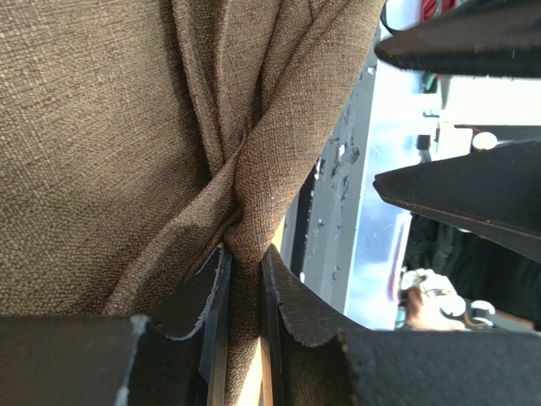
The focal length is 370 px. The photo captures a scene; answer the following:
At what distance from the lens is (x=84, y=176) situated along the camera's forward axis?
96mm

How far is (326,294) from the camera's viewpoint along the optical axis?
304 millimetres

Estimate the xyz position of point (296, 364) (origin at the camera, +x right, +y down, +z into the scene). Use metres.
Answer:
(0.004, 0.028, 0.064)

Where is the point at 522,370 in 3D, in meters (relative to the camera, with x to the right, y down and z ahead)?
(0.021, 0.014, 0.032)

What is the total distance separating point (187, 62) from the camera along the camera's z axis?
12.3 centimetres

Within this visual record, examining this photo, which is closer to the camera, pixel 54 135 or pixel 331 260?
pixel 54 135

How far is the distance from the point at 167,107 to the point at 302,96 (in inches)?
1.93

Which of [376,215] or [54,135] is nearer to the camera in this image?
[54,135]

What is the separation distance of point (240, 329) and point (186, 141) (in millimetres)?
70

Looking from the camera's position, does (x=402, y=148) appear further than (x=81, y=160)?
Yes

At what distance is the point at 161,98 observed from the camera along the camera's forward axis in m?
0.119

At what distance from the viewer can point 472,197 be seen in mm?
147

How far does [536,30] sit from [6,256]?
144 millimetres

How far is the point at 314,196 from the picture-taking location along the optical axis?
0.844 ft

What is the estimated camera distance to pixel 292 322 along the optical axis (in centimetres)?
7.5

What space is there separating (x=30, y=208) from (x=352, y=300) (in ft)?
1.165

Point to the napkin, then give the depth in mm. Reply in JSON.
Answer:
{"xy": [34, 152], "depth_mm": 83}

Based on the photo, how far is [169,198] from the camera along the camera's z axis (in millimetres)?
127
